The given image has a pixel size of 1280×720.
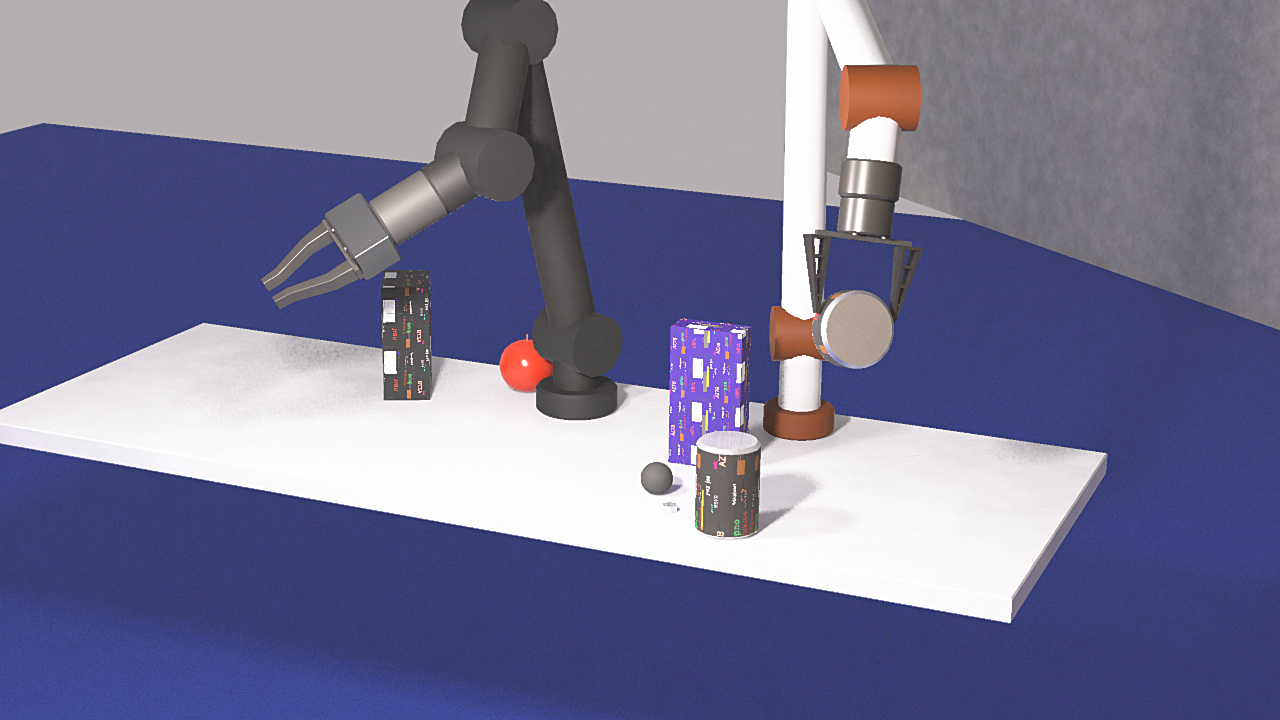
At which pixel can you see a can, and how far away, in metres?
[727,485], 2.365 metres

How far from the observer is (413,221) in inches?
98.15

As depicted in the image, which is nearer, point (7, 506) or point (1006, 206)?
point (7, 506)

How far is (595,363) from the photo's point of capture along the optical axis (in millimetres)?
2782

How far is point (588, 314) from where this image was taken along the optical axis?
109.18 inches

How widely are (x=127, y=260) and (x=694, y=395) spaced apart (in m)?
4.174

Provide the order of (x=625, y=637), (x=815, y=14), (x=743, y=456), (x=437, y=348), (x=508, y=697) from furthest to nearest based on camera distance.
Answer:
(x=437, y=348) > (x=625, y=637) > (x=508, y=697) > (x=815, y=14) > (x=743, y=456)

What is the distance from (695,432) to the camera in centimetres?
261.3

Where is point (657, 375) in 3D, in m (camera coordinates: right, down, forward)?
(0.045, 0.040, 5.364)

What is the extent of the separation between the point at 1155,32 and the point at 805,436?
3.824 metres

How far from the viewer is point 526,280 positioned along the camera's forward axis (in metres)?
6.256

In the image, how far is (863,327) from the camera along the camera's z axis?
2255 mm

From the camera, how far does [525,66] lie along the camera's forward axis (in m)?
2.582

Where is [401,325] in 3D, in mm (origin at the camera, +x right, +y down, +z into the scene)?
(-324, -47, 2831)

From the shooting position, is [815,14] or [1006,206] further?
[1006,206]

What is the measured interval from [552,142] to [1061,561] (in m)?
1.937

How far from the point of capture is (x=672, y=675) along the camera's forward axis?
3.675 m

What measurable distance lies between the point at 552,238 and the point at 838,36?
0.532 metres
